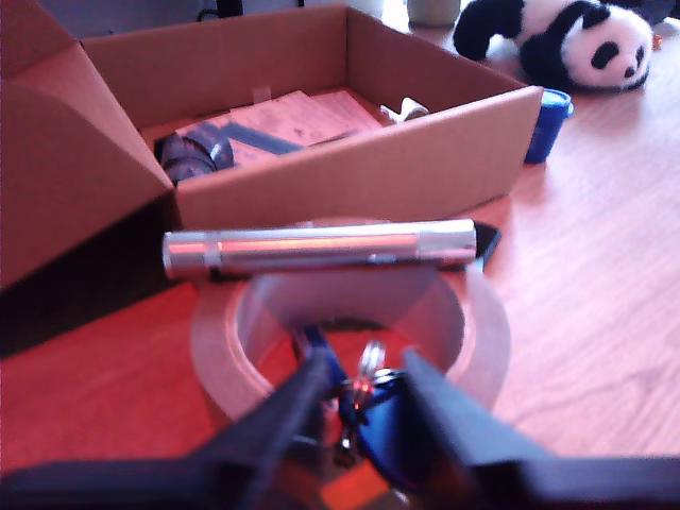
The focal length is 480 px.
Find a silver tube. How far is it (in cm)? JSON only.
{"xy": [442, 243], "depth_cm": 17.0}
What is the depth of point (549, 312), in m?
0.231
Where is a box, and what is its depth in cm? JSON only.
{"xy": [430, 167], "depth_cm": 24.9}
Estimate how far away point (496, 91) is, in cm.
28.7
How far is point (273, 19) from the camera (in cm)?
35.8
